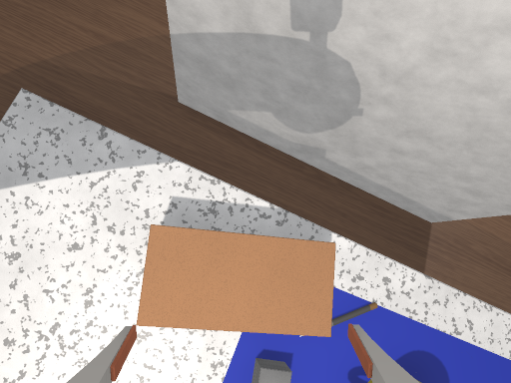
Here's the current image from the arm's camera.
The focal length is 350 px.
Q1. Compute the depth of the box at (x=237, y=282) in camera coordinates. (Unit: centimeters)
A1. The camera sees the box at (x=237, y=282) at a depth of 33.3 cm.

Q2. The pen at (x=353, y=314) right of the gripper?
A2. Yes.

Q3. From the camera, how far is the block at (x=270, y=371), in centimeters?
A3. The range from the camera to the block at (x=270, y=371) is 37.4 cm.

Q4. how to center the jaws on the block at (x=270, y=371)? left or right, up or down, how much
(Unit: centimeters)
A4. The gripper is lined up with the block at (x=270, y=371) once it moves 2.8 cm to the right and 18.3 cm down.

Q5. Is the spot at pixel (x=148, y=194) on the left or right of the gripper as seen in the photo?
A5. With respect to the fingers, the spot at pixel (x=148, y=194) is located on the left.

